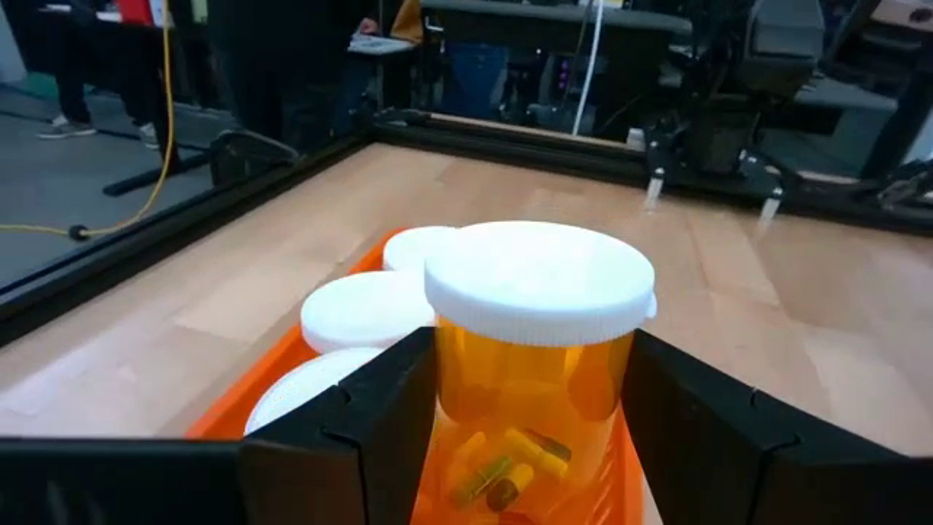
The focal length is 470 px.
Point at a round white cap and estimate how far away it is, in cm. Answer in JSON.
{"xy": [535, 283], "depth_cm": 9.0}
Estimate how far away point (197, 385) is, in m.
0.20
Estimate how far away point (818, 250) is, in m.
0.39
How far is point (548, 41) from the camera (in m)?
0.77
